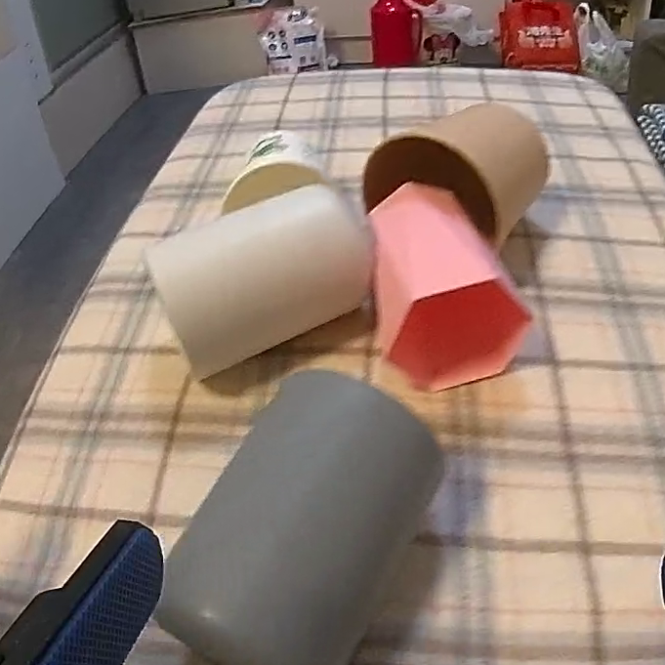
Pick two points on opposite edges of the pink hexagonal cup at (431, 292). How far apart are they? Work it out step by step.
Physical size ≈ 10.4 cm
Endpoints: (378, 205), (483, 378)
Size in the image = √((483 − 378)² + (378 − 205)²) = 202 px
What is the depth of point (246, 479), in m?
0.18
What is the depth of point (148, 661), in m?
0.20
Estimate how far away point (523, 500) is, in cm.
24.7
